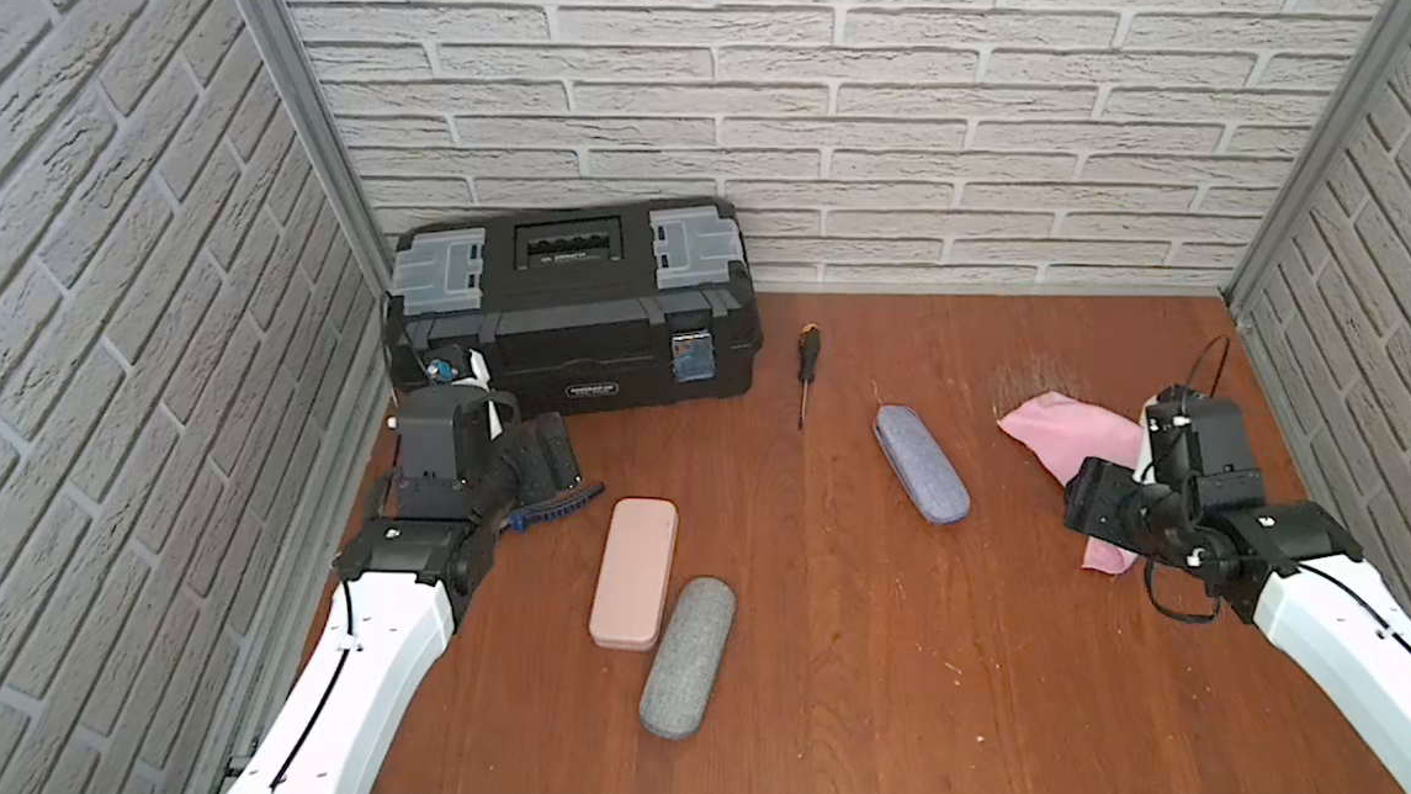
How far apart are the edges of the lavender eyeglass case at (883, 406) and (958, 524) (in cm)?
16.3
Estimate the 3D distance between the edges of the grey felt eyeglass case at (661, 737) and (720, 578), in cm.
16.3
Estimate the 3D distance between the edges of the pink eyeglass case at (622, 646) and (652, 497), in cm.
16.8
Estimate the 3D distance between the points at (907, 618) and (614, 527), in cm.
32.8
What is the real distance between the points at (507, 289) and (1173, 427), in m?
0.69
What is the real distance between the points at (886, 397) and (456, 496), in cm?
61.7
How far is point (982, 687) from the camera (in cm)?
89.1
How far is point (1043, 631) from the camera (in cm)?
92.7
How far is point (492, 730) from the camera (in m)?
0.86
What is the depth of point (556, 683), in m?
0.89
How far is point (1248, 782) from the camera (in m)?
0.83
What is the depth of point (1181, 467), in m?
0.65
